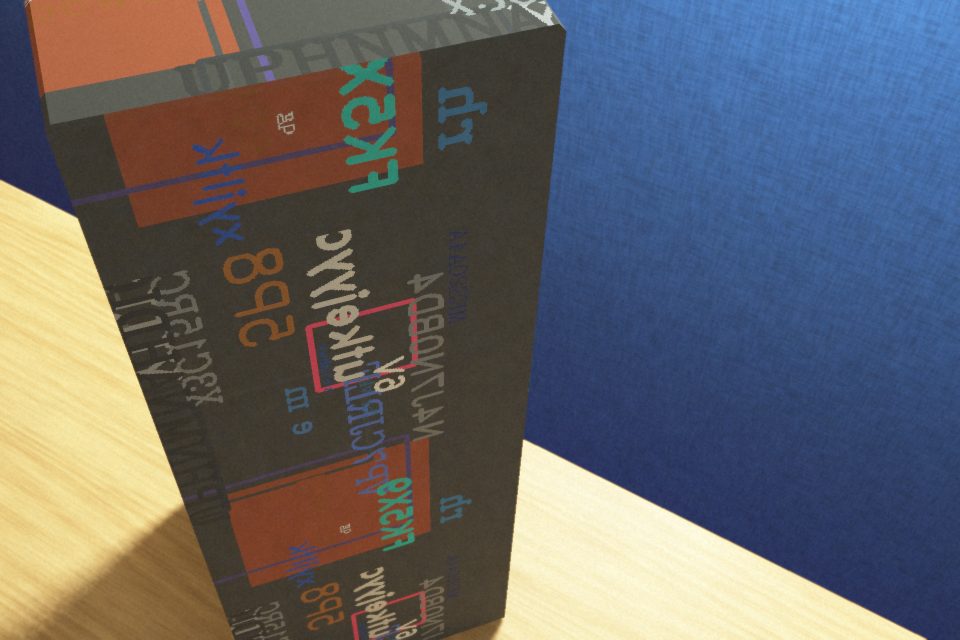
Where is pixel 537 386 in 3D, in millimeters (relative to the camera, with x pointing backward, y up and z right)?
(-928, -59, 51)

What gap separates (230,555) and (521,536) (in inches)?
4.60

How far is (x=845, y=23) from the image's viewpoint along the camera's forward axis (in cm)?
55.4

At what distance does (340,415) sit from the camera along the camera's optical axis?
0.200 m

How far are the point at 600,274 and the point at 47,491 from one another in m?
0.519

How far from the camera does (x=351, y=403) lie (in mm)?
199

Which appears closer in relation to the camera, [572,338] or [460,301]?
[460,301]

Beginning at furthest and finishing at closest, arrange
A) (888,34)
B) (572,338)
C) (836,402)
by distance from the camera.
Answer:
(572,338) > (836,402) > (888,34)

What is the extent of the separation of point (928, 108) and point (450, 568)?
42.3 cm

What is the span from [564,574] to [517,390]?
115 millimetres

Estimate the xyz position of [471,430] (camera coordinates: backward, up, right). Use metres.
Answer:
(-0.221, -0.023, -0.002)

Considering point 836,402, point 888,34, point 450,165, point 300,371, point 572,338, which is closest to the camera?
point 450,165

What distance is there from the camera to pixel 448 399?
209 mm

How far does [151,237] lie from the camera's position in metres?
0.152

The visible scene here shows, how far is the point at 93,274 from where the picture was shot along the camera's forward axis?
15.06 inches

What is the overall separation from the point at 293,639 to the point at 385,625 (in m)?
0.025

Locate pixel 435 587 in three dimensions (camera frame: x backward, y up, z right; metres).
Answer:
(-0.271, -0.069, -0.011)

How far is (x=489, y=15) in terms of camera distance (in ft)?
0.495

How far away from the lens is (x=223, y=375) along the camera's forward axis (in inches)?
7.07

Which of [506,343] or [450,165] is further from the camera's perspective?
[506,343]

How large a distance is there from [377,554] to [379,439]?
0.047m

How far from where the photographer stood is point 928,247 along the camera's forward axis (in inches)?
24.44

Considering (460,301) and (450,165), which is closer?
(450,165)
